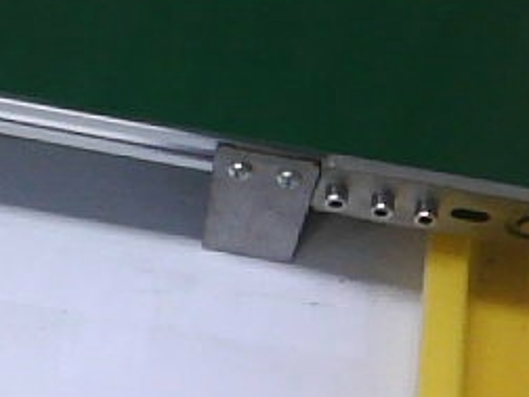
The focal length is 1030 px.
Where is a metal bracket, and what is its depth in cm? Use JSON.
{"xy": [261, 190], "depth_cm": 33.4}
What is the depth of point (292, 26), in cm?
33.7
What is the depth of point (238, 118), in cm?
32.2
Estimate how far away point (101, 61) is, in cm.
32.8
